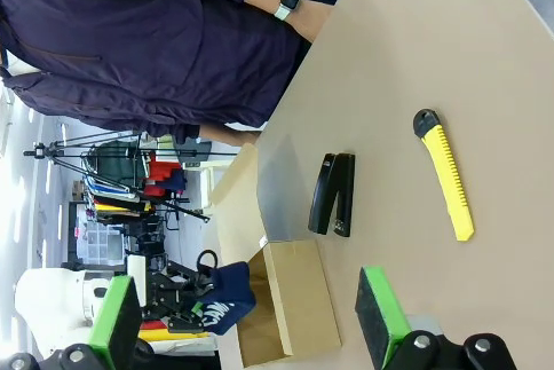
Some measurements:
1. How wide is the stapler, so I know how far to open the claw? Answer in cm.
5.6 cm
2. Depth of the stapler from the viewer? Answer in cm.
55.8 cm
